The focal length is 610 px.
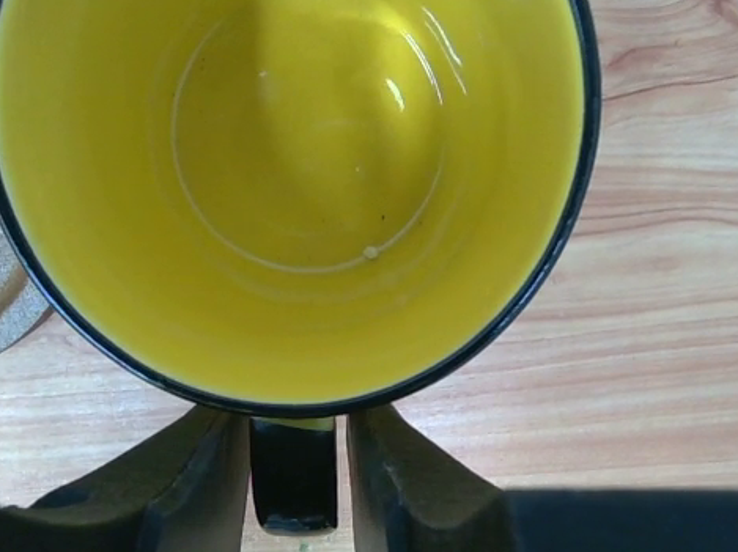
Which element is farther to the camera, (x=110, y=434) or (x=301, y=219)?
(x=110, y=434)

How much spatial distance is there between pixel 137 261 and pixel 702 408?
179 mm

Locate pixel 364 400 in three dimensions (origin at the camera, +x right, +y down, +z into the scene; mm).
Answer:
(-1, 19, 95)

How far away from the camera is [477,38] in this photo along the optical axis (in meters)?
0.117

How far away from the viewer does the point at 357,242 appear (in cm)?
15.0

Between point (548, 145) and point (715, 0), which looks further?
point (715, 0)

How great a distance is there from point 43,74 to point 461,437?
155 mm

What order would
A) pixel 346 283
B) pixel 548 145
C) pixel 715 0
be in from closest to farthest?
1. pixel 548 145
2. pixel 346 283
3. pixel 715 0

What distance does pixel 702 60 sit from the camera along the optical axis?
0.178 m

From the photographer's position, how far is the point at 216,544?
0.296ft

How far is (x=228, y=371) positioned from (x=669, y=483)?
0.169 metres

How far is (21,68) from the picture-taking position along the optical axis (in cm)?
9.1

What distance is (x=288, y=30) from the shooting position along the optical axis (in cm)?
14.4

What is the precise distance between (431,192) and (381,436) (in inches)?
2.68

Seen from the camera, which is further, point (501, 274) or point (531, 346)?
point (531, 346)

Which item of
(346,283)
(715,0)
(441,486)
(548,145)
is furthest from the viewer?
(715,0)

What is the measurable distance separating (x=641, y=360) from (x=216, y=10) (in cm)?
15.7

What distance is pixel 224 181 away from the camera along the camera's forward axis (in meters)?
0.145

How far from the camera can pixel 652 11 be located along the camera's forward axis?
6.89 inches

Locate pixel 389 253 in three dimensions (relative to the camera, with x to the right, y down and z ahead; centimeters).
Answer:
(0.5, -0.5, 14.5)

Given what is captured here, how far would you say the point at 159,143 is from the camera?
0.131 m

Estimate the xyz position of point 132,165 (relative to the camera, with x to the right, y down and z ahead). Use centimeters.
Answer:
(-4.7, -2.2, 12.0)

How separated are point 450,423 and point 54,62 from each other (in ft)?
0.489
